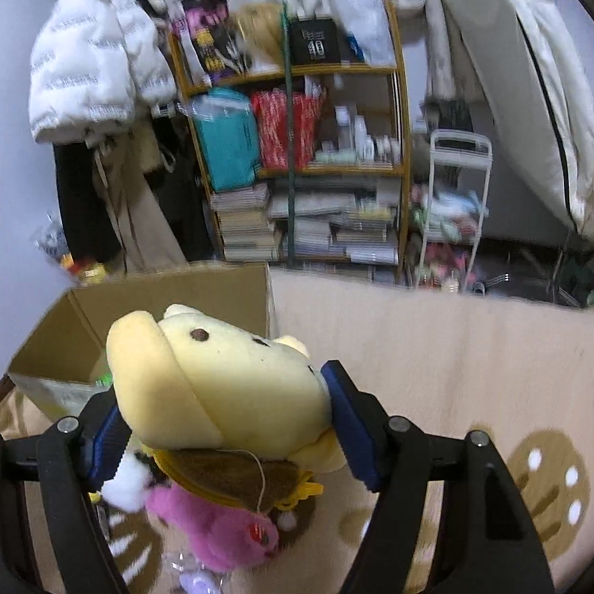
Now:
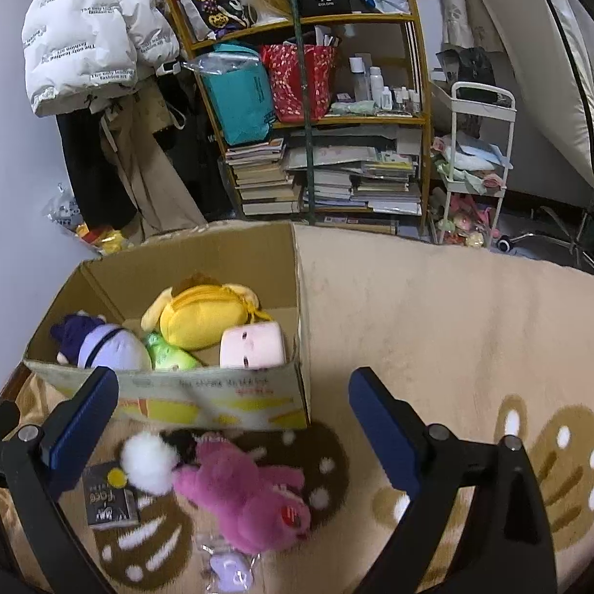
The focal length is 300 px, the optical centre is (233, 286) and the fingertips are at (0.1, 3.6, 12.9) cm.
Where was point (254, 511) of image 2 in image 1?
[223, 527]
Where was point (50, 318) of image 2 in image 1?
[34, 341]
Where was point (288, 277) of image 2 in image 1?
[260, 314]
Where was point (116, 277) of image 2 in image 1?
[100, 306]
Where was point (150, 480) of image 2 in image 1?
[123, 496]
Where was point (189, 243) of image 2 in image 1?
[169, 281]
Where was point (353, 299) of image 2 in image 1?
[322, 337]
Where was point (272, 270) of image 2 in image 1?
[245, 308]
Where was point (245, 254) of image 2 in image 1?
[221, 294]
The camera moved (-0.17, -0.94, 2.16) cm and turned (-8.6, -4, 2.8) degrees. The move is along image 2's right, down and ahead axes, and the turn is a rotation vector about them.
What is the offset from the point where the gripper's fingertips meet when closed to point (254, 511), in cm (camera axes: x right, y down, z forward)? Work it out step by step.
In image 1: (223, 527)
Lens distortion: too large to triangulate
Estimated depth ≈ 16.0 cm
Right of the camera ≈ 1.4 cm
Down from the camera ≈ 15.1 cm
From the fingertips = (right, down, depth) − fingertips = (1.4, 15.1, 16.0) − (0.1, 3.6, 12.9) = (1.3, 11.5, 3.1) cm
Would the fingertips close on that exact spot? no
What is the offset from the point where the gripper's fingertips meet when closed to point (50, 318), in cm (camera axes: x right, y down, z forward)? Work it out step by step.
In image 1: (34, 341)
Lens distortion: too large to triangulate
Estimated depth ≈ 26.1 cm
Right of the camera ≈ -18.5 cm
Down from the camera ≈ 3.3 cm
From the fingertips = (right, down, depth) − fingertips = (-18.5, 3.3, 26.1) − (0.1, 3.6, 12.9) = (-18.6, -0.3, 13.2) cm
Would the fingertips close on that exact spot? no
